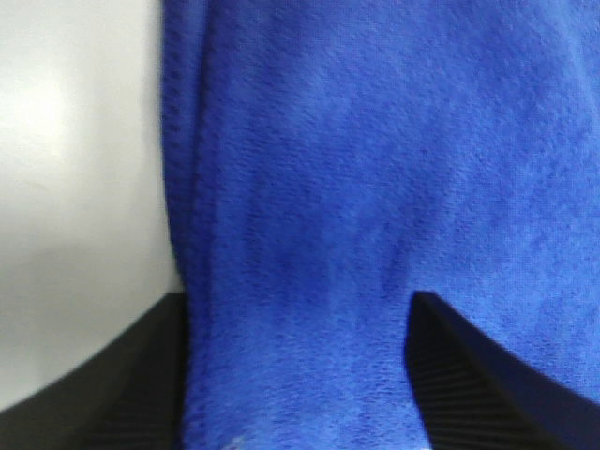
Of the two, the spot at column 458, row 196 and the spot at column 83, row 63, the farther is the spot at column 458, row 196.
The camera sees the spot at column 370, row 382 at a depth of 15 centimetres.
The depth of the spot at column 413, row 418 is 16 centimetres.
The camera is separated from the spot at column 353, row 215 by 13 centimetres.
